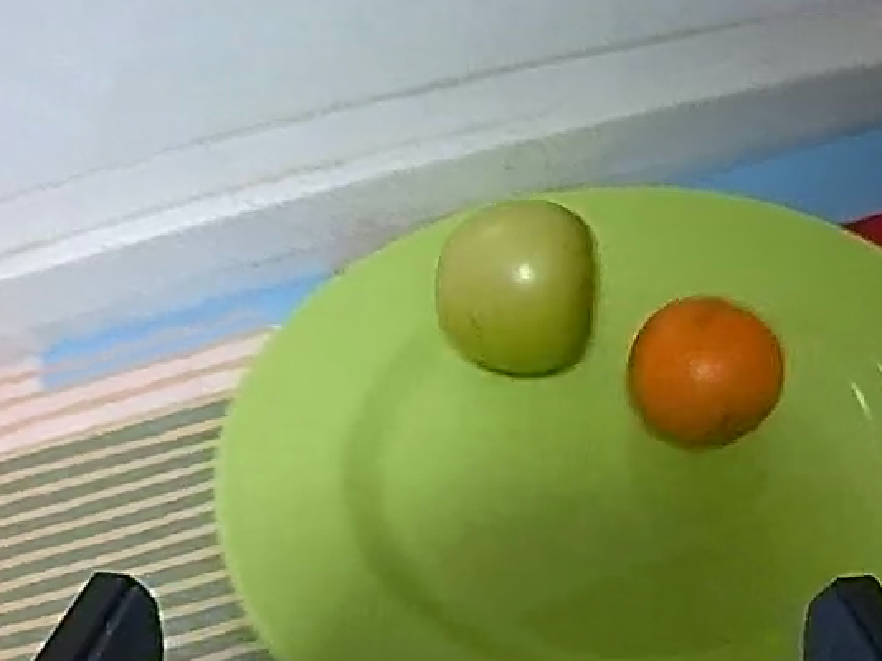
What depth does the camera see the big orange near <709, 372> at? Round it.

Around 25 centimeters.

Quick check: the big orange near <709, 372> wider than 2 centimeters?

Yes

How far does the camera sit from the green apple near <516, 268>? Round it.

About 29 centimeters.

What is the direct line distance between the big orange near <709, 372> and the green plate near <554, 603>? Round it.

Around 7 centimeters.

Please check if the green apple near <516, 268>'s width goes beyond 8 centimeters.

No

Say the depth of the green plate. Round it.

24 centimeters, roughly.

